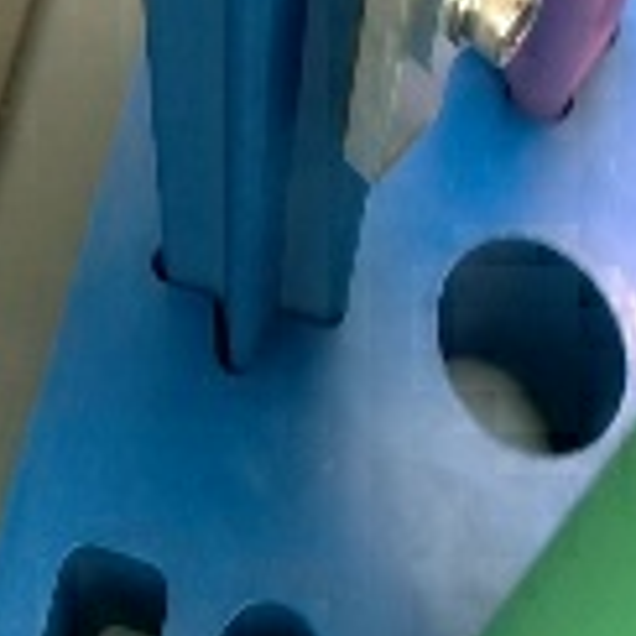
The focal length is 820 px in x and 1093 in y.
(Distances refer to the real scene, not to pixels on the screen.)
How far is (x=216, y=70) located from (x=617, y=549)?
0.091 metres

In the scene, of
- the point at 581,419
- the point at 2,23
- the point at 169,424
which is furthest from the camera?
the point at 2,23

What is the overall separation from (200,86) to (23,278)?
0.119 meters

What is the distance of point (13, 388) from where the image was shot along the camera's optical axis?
0.749 feet

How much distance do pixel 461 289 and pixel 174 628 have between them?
0.312ft

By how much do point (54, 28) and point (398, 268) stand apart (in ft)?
0.510

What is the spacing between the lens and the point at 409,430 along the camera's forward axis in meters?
0.183

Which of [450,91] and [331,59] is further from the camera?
[450,91]

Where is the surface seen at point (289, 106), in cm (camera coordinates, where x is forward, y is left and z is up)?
(14.9, 0.5, 2.9)

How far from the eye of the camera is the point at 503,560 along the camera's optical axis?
17.4 centimetres

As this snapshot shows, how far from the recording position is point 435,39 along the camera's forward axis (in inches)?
4.54

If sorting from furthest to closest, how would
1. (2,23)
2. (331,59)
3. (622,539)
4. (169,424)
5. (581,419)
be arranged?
(2,23) > (581,419) > (169,424) > (331,59) > (622,539)

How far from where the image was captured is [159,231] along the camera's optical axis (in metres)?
0.195

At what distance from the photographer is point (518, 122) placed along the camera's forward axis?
0.716 ft

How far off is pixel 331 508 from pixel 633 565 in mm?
98

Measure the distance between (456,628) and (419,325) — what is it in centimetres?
5.0

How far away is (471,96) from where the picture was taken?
22.0cm

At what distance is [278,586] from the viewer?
0.549 ft

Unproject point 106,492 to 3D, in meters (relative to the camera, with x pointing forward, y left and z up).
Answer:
(0.170, 0.044, -0.027)

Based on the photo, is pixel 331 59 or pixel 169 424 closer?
pixel 331 59

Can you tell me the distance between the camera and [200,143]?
15.8 centimetres

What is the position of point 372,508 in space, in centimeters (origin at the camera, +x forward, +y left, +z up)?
(17.6, -1.1, -2.9)

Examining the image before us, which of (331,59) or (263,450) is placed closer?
(331,59)
